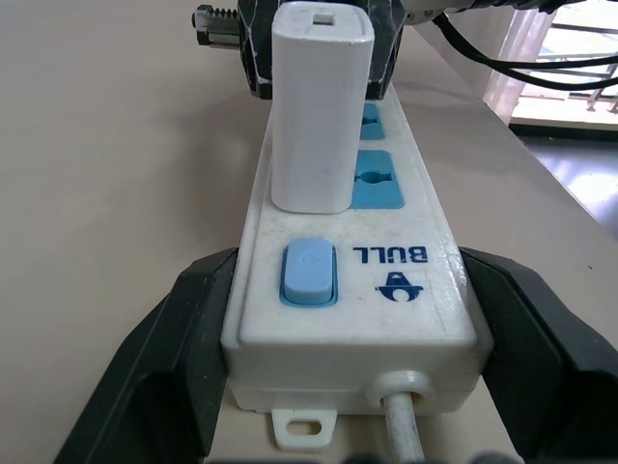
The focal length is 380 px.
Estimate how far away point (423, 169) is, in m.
0.127
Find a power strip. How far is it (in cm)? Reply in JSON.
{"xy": [402, 328], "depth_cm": 7.9}
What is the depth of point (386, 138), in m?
0.142
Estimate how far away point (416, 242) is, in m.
0.099
